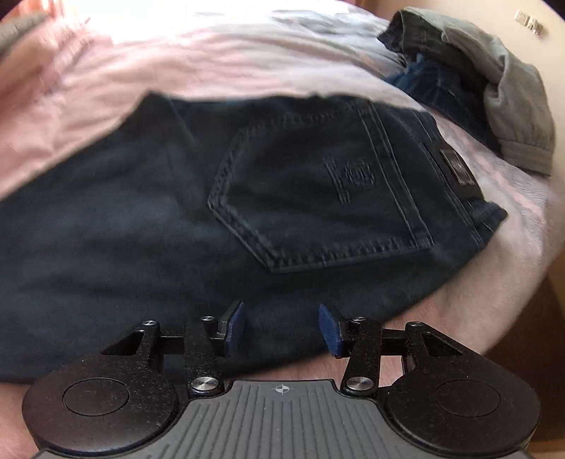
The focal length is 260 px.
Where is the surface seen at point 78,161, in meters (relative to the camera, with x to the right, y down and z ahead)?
(-0.221, -0.086, 0.219)

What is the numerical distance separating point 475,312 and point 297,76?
1.280 ft

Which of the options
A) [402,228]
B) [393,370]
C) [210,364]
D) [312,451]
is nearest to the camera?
[312,451]

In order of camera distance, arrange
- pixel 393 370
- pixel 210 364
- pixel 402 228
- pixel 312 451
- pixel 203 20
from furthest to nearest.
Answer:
pixel 203 20 > pixel 402 228 > pixel 393 370 > pixel 210 364 > pixel 312 451

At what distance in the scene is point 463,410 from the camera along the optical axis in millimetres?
38

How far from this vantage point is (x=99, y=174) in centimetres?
21.2

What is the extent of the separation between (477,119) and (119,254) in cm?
56.5

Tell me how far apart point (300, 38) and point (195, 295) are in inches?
23.96

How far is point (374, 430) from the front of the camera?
0.04 meters

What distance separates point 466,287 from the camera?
18.6 cm

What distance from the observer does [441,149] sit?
0.777ft

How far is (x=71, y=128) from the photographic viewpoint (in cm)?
29.1

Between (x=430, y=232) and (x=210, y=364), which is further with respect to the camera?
(x=430, y=232)

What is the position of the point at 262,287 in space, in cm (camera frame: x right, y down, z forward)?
(-1.1, 3.1, 16.9)

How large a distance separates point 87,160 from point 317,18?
845mm

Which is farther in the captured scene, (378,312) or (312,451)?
(378,312)

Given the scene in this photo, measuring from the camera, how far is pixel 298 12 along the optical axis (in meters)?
0.67

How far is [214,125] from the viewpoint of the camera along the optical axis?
0.711 feet

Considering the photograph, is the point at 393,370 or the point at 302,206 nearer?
the point at 393,370

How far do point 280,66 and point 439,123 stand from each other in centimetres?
28.6

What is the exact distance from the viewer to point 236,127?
0.22 m

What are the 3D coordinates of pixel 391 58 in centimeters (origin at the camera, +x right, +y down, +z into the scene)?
(27.2, -44.0, 49.1)

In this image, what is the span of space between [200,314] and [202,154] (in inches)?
5.03
